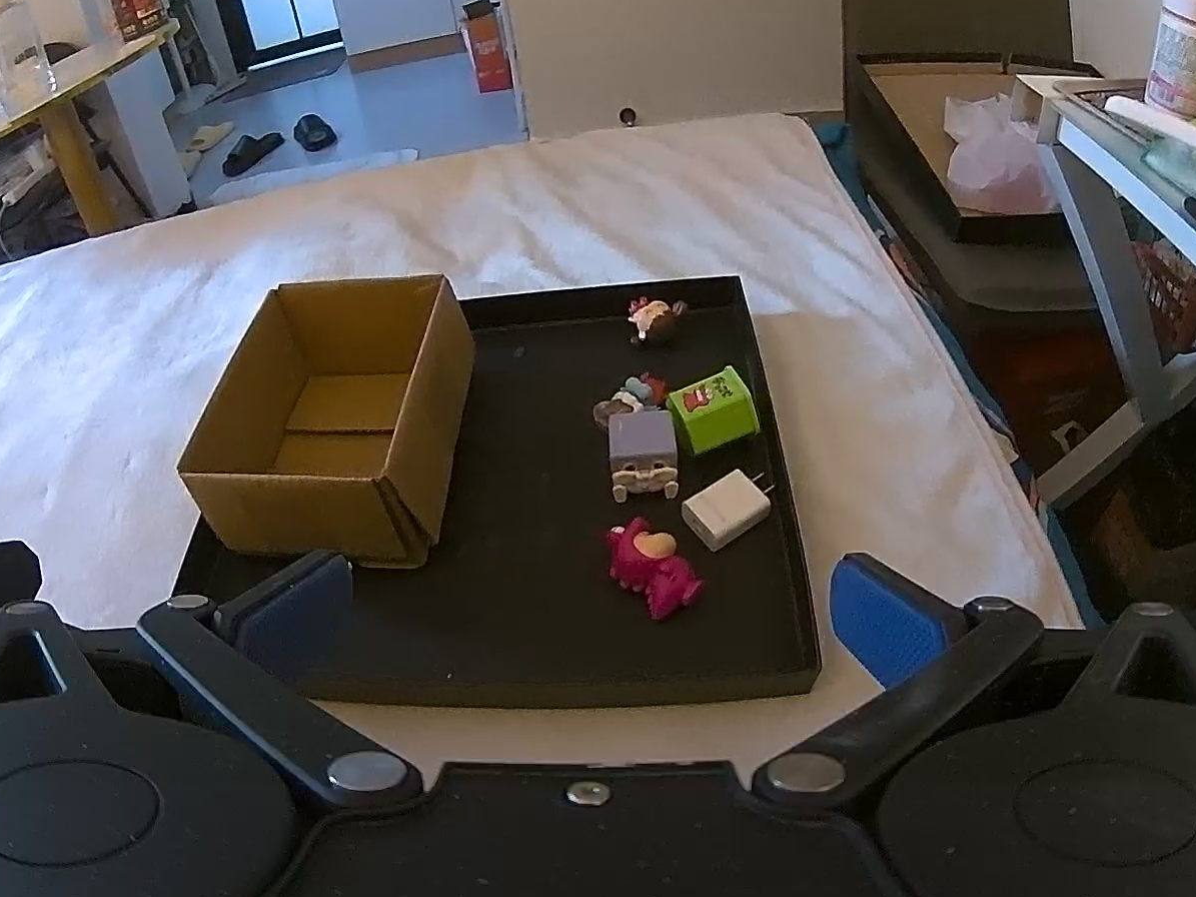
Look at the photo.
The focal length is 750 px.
Looking at this photo directly, which side of the picture is the empty open cardboard box at [333, 443] on, right or left?
Left.
Reading the image from its top edge downward, does the green cube at [714, 408] come after the pink bear toy?
No.
With image rows numbered from the top starting at zero, is the row number of the green cube at [714, 408] smaller than that of the pink bear toy?
Yes.
